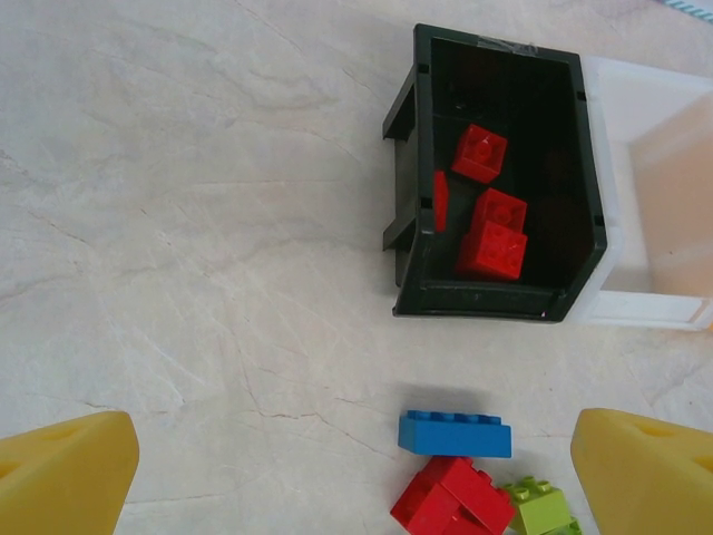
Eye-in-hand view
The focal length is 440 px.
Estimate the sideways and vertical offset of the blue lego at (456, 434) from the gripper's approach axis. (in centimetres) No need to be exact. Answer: To center the blue lego at (456, 434) on the tool axis, the gripper moves 6 centimetres right and 13 centimetres down.
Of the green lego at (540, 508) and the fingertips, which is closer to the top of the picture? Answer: The fingertips are nearer the top of the picture than the green lego at (540, 508).
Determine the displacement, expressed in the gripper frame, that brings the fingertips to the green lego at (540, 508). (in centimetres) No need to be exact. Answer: Move the gripper 12 centimetres right, 17 centimetres down and 10 centimetres forward.
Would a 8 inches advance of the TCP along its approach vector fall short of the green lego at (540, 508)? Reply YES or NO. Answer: NO
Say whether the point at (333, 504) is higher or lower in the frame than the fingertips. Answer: The point at (333, 504) is lower in the frame.
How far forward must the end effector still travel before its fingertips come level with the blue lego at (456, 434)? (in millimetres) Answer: Roughly 125 millimetres.
